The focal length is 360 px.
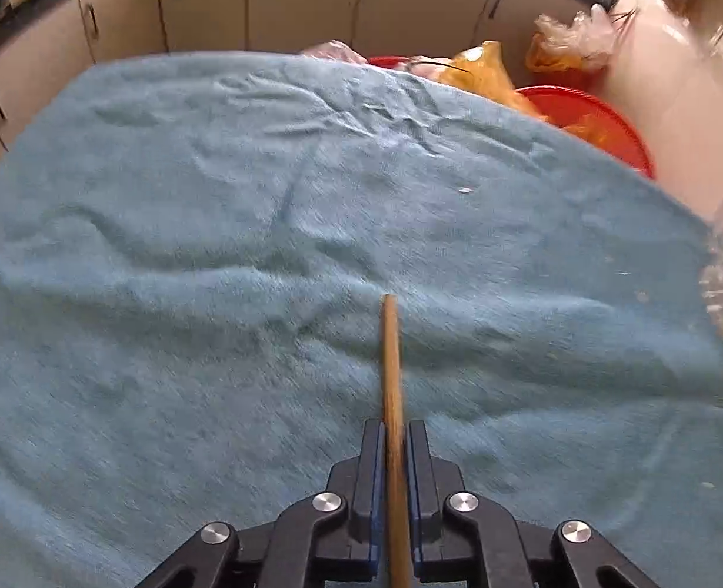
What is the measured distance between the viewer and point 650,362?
15.4 cm

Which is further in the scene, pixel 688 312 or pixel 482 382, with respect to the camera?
pixel 688 312

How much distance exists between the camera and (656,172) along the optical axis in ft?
1.630

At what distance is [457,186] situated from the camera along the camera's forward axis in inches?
7.57

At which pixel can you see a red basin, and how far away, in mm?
[596, 119], 506 mm

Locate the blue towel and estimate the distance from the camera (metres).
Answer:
[222, 274], 0.152 metres

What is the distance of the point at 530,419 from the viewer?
0.136 metres

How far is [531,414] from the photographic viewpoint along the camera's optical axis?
0.137m

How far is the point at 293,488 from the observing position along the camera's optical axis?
0.116m

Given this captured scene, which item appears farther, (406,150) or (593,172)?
(593,172)

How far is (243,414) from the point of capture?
12.6 cm

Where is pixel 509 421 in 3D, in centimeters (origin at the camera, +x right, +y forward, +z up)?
(6.1, 13.5, -5.3)

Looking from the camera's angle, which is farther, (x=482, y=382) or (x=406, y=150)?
(x=406, y=150)

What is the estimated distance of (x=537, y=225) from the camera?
7.41 inches

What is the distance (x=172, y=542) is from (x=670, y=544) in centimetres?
25.1

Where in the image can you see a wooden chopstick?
(391, 368)

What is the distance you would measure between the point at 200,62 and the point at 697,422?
45.2 cm

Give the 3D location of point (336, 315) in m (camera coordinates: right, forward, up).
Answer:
(-0.010, 0.149, -0.009)

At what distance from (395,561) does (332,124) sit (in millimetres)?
223

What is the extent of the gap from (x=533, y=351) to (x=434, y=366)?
0.050m
